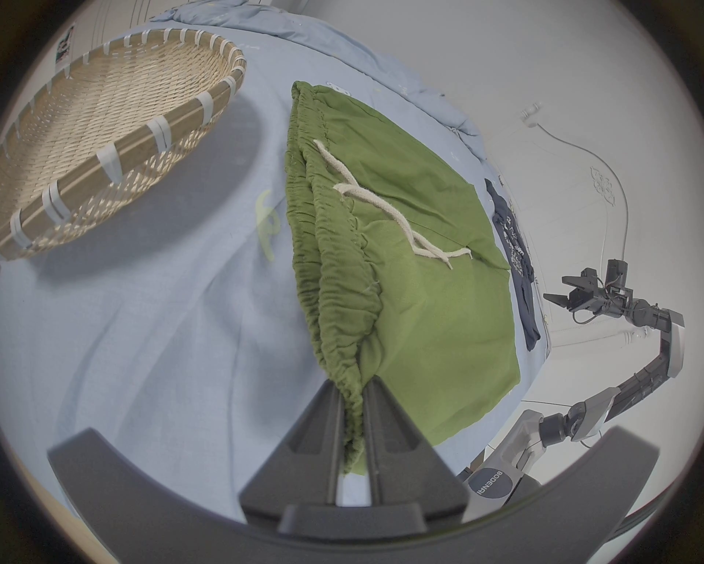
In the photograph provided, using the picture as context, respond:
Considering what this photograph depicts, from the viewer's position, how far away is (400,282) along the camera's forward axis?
0.128 meters

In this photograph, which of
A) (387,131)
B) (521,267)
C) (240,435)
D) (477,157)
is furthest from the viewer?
(477,157)

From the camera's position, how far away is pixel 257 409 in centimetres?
9.6

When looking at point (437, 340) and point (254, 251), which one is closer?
point (254, 251)

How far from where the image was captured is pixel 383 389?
77mm

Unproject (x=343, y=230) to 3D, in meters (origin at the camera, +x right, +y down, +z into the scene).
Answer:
(-0.005, -0.030, 0.111)

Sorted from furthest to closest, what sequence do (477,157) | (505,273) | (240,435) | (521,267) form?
(477,157) > (521,267) > (505,273) > (240,435)

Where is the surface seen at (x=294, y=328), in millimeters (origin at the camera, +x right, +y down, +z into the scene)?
(-39, 32, 125)

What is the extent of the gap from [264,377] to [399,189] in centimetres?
21.8

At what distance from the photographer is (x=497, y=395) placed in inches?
8.45

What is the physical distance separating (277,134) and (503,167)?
1419 millimetres

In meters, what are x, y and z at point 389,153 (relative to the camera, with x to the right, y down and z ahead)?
(0.045, -0.151, 0.196)

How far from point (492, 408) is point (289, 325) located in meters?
0.305

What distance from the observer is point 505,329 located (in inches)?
11.30

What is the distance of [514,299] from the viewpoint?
1.309ft

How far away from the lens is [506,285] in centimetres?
36.1

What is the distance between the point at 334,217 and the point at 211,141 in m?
0.146

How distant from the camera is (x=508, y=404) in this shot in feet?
0.894

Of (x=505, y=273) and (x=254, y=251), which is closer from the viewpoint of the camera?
(x=254, y=251)

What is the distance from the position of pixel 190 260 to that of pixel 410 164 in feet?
0.816

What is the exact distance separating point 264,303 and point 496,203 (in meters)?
0.776

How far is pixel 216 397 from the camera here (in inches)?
3.40
